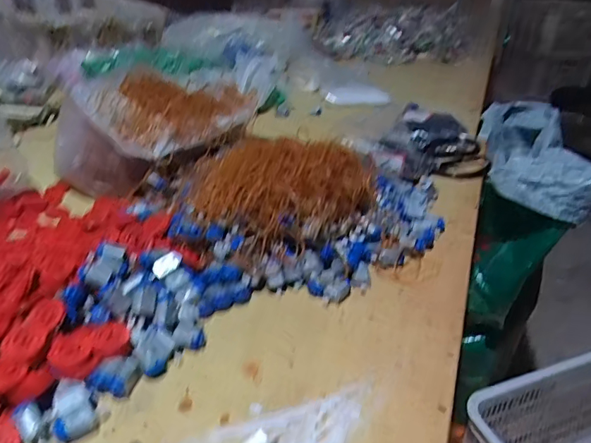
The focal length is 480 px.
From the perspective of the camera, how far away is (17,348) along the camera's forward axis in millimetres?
365

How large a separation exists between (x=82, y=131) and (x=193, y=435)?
44.4cm

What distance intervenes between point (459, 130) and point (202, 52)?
2.194ft

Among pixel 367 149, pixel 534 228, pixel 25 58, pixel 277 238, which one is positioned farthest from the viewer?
pixel 25 58

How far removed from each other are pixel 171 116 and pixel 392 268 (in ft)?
1.116

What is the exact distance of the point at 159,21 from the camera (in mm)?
1217

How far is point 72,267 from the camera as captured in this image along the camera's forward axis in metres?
0.440

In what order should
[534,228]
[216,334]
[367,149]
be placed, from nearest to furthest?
[216,334] < [367,149] < [534,228]

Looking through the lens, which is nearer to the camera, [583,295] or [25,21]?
[25,21]

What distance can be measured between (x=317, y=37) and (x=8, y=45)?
3.061ft

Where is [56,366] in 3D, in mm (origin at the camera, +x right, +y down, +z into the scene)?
(-189, 114, 376)

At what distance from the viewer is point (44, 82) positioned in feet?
3.342

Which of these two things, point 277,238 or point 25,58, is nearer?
point 277,238

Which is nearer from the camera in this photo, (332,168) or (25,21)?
(332,168)

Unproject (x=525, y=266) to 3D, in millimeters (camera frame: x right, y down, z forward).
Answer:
(360, 70, 746)

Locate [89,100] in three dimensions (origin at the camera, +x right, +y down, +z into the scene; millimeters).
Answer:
(-269, -158, 622)

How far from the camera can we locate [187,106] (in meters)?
0.637

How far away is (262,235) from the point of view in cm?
48.9

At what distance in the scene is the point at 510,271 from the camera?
2.517ft

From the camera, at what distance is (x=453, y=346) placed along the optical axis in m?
0.420

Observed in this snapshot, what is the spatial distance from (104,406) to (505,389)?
2.476 ft

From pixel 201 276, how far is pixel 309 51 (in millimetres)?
874

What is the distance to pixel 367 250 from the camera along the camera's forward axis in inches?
20.47
